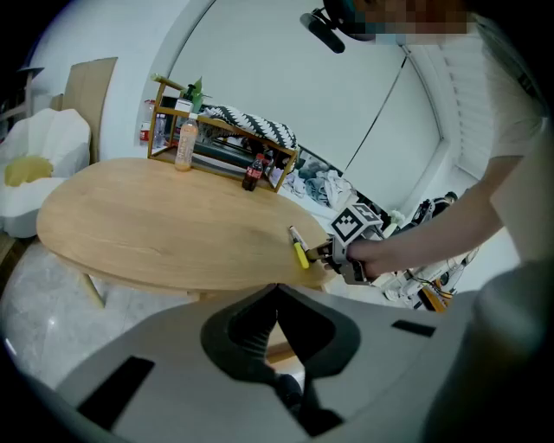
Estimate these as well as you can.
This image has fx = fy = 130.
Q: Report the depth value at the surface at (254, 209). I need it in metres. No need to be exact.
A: 0.45 m
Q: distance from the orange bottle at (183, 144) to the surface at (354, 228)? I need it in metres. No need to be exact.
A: 0.59 m
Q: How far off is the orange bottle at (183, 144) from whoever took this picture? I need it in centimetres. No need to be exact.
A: 37 cm
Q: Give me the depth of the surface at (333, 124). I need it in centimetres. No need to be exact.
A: 93 cm
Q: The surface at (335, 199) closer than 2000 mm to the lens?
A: Yes
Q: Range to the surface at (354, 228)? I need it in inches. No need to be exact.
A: 9 in
